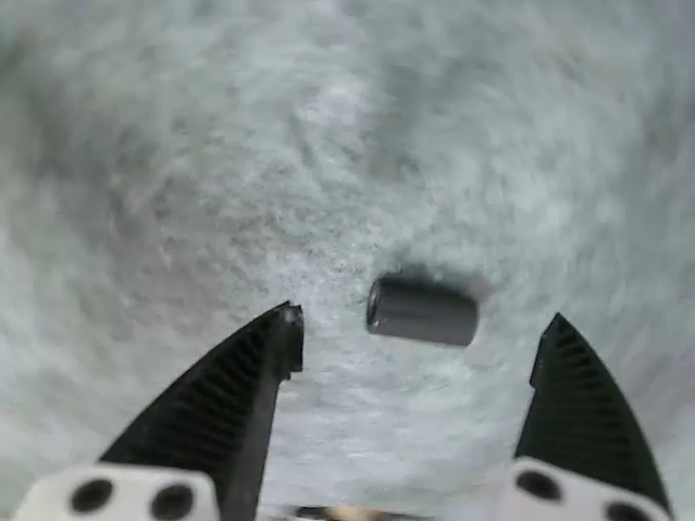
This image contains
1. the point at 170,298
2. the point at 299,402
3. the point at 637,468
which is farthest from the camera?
the point at 299,402

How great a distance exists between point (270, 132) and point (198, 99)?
20 mm

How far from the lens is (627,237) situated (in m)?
0.152

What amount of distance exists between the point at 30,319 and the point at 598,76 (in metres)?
0.200

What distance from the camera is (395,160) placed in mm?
140

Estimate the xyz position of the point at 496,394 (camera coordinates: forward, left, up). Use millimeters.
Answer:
(202, -60, -54)

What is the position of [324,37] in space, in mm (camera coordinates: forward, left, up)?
(117, 5, 53)

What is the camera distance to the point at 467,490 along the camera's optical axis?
25.2 cm

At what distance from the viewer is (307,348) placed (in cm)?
19.2

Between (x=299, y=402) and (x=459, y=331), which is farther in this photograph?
(x=299, y=402)

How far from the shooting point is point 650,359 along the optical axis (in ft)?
0.604

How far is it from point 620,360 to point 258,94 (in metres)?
0.159

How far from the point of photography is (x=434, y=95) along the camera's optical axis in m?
0.128

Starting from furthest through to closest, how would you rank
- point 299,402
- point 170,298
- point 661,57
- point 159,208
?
point 299,402
point 170,298
point 159,208
point 661,57

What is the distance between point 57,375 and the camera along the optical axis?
7.96 inches

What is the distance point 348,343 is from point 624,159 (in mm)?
110

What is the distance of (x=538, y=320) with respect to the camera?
7.00 inches

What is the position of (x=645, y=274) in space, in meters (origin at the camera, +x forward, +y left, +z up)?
(0.160, -0.095, -0.004)

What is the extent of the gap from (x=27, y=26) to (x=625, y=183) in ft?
0.531

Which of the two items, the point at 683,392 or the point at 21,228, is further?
the point at 683,392

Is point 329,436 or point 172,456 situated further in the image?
point 329,436

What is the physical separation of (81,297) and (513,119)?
0.499 ft

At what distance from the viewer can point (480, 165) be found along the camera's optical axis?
142mm
